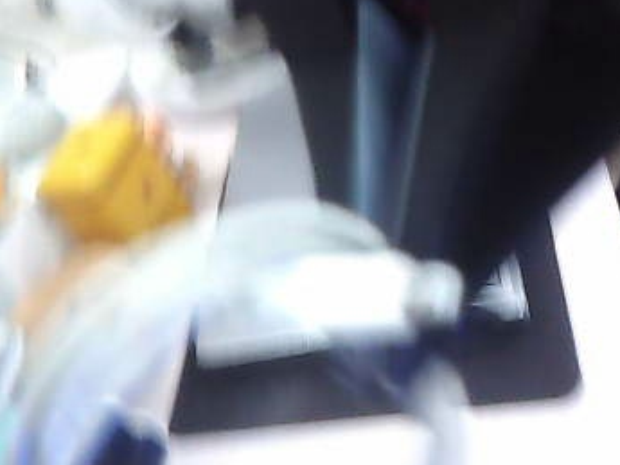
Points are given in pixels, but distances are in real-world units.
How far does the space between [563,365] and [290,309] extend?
416 mm

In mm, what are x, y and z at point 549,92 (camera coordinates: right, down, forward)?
(43, -25, 148)

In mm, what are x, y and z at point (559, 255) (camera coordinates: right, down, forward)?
(168, 15, 561)

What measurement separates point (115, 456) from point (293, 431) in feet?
0.375

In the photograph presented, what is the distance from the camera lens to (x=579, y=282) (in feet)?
1.773

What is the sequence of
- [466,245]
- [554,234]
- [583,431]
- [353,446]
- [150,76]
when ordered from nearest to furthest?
[466,245], [583,431], [353,446], [554,234], [150,76]

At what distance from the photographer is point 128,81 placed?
73.5 cm

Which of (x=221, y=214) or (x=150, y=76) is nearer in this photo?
(x=221, y=214)

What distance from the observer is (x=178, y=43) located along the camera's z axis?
0.804m

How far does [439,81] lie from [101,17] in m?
0.682

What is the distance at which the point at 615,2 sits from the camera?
0.141 m

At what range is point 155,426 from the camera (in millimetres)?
574

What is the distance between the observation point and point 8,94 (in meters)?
0.658

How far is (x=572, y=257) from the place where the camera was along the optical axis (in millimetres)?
556

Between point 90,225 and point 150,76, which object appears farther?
point 150,76

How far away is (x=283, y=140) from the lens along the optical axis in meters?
0.724

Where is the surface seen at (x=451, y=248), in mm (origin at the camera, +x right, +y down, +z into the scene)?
(22, 2, 128)

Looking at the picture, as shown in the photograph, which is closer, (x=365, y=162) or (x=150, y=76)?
(x=365, y=162)

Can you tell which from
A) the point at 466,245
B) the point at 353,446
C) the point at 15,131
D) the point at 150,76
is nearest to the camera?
the point at 466,245

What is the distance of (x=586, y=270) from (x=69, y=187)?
365 mm

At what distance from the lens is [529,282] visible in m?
0.548

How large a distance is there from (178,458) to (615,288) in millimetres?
305

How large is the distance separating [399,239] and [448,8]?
38 millimetres
